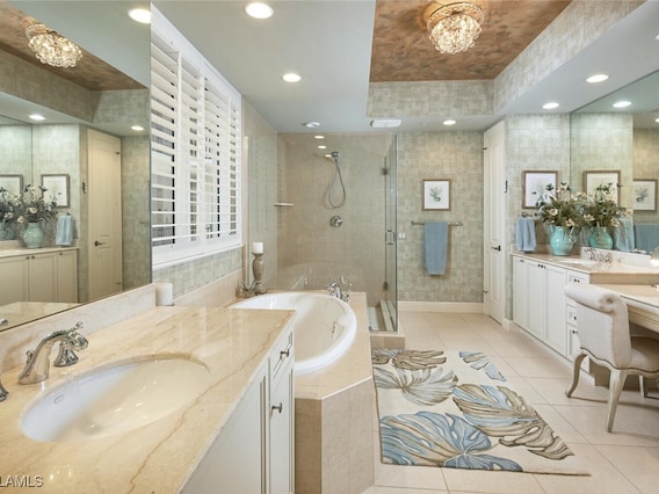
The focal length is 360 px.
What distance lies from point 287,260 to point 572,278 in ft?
8.89

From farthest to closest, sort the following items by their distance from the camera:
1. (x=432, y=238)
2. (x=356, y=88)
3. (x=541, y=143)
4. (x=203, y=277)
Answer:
(x=432, y=238) → (x=541, y=143) → (x=356, y=88) → (x=203, y=277)

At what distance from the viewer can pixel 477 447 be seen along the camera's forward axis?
6.53 ft

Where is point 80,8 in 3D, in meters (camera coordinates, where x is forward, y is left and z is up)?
(1.18, 0.82, 0.78)

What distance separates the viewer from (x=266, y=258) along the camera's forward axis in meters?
3.71

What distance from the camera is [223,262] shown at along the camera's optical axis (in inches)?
111

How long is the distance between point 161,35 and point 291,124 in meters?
2.15

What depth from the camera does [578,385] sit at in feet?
9.01

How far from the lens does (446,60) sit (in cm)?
353

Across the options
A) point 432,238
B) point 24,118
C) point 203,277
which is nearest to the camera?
point 24,118

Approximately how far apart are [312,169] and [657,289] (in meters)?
3.16

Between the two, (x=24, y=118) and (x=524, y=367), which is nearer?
(x=24, y=118)

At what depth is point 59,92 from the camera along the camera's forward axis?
1087 millimetres

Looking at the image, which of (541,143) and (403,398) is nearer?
(403,398)

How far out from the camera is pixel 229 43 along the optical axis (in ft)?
7.15

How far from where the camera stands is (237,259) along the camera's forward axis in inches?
124

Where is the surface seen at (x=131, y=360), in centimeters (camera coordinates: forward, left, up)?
(103, 57, -33)

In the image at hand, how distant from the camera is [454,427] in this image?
2.17 metres

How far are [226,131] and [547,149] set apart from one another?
11.3ft

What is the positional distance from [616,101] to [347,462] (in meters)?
3.74

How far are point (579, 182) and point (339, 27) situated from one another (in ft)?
10.2

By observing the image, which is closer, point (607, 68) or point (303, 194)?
point (607, 68)

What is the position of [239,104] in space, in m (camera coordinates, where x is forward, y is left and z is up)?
(3.07, 0.77, 1.22)
